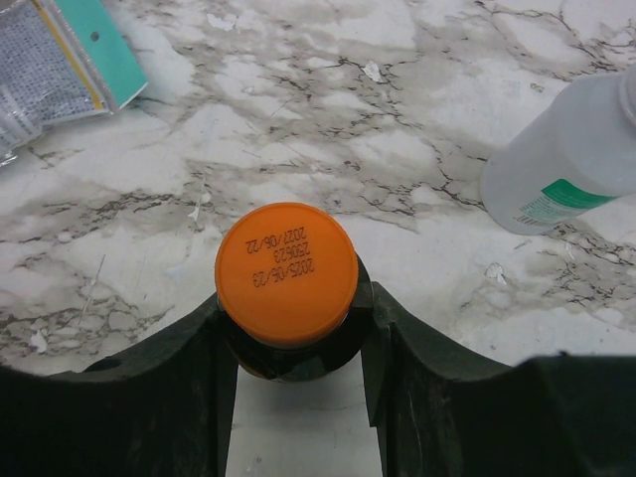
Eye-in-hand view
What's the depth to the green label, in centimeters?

14.4

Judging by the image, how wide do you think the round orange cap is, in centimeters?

3.1

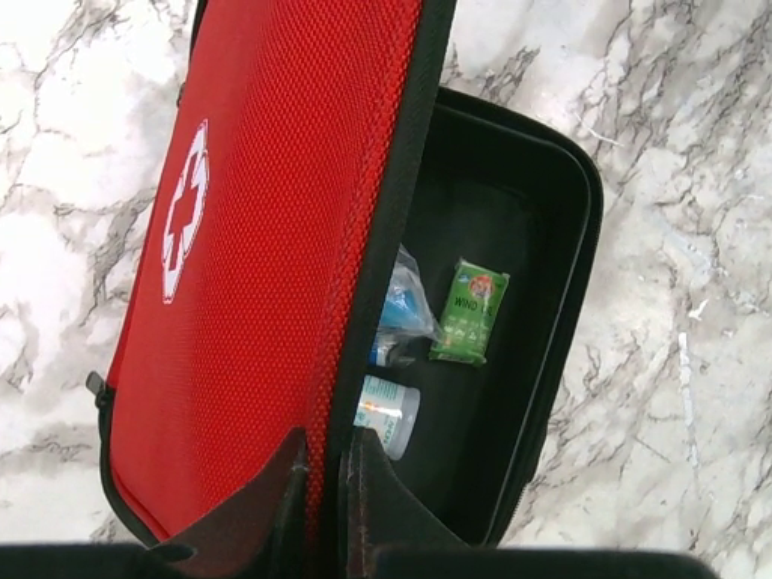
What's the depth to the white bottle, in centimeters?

34.4

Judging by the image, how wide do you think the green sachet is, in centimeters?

3.3

